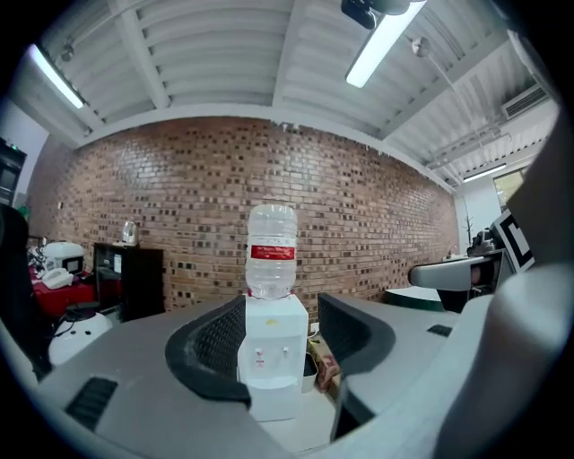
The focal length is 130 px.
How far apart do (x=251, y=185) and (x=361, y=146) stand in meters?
1.533

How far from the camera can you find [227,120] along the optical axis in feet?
3.786

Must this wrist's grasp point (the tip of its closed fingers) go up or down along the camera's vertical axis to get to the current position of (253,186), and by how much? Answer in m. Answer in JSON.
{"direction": "up", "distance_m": 0.412}

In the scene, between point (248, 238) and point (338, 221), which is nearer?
point (248, 238)

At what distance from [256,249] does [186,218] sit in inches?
31.90

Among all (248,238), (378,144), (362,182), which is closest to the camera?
(248,238)

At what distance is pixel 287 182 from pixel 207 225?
2.548 feet

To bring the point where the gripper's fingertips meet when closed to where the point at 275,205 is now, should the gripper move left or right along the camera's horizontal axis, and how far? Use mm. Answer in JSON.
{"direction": "left", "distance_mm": 49}

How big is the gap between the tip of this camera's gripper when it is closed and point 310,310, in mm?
1211

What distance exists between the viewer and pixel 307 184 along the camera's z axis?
1232mm

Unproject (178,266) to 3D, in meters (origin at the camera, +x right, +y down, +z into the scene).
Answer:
(-0.853, 0.316, 0.907)

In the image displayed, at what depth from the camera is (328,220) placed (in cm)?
123.0

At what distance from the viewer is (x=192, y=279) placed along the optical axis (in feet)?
3.015

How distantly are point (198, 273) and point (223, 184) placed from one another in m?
0.767

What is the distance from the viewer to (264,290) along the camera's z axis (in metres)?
0.553

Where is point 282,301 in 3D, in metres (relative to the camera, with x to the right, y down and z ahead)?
(-0.009, 0.342, 0.579)

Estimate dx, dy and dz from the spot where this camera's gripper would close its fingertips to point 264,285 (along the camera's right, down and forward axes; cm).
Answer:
(-9.7, 19.5, 43.9)

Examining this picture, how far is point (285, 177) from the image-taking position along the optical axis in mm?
1195

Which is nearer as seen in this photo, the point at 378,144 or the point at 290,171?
the point at 290,171

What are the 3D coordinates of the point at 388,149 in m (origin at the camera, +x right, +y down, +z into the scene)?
(1.644, -1.244, 1.657)

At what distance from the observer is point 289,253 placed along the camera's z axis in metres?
0.583

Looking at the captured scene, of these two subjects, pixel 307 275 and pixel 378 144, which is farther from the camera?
pixel 378 144

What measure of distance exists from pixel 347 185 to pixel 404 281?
149.6 cm

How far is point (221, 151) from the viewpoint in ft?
3.600

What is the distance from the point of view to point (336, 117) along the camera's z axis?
5.189 ft

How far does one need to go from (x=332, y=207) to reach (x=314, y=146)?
700 millimetres

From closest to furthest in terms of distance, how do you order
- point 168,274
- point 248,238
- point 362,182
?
point 248,238 < point 168,274 < point 362,182
